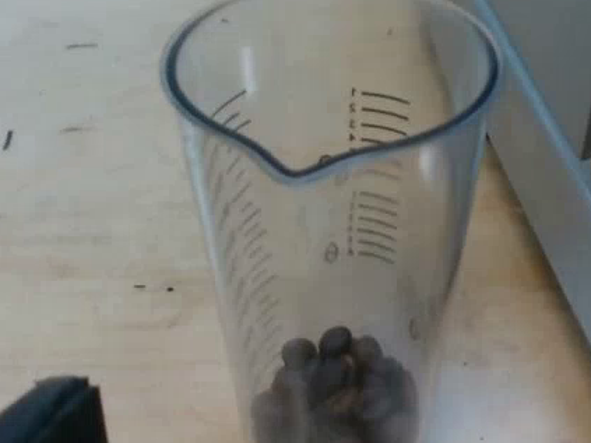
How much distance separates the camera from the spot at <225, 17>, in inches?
5.7 in

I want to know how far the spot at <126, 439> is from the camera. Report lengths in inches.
8.3 in

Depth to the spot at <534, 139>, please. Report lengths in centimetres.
23.3 cm

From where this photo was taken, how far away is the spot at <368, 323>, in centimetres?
13.8 cm

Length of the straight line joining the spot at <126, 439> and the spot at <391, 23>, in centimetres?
12.4 cm

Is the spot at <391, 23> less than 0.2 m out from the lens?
yep

